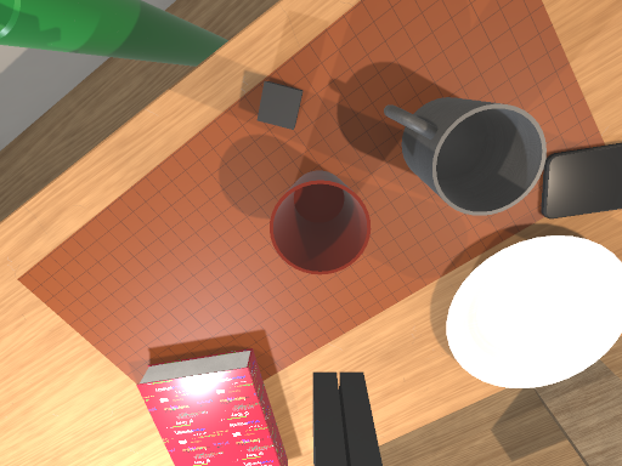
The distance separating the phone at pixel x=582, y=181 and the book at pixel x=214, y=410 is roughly 48.4 cm.
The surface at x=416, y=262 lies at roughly 42.9 cm from the camera.
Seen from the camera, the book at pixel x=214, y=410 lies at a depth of 46.9 cm.
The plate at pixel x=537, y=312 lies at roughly 44.8 cm from the camera.
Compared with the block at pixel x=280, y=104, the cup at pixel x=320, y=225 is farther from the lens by 6.8 cm.
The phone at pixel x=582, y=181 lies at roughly 38.5 cm from the camera.
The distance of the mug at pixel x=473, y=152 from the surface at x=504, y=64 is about 8.2 cm.
